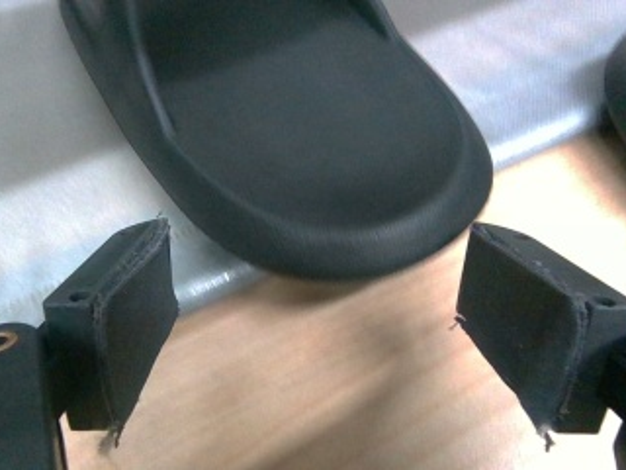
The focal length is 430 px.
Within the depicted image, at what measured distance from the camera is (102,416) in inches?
2.69

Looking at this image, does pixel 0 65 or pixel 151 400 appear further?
pixel 0 65

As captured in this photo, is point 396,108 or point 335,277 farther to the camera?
point 396,108

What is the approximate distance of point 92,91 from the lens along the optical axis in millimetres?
186

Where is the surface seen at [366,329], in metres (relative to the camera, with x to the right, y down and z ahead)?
(0.016, 0.028, 0.127)

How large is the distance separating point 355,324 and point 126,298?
74 millimetres

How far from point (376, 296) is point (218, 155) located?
0.212 feet

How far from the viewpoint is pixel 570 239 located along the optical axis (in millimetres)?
142

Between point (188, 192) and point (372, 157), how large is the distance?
0.186 ft

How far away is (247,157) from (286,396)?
0.228ft

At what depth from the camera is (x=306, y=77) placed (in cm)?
15.5

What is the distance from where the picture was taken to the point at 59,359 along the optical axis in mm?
65

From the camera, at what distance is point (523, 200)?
0.15 m

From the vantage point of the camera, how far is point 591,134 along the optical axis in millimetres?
166

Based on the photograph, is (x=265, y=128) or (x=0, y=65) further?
(x=0, y=65)

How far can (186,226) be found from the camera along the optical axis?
14.4 centimetres

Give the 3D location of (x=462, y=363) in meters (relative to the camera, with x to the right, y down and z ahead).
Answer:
(0.041, 0.036, 0.122)
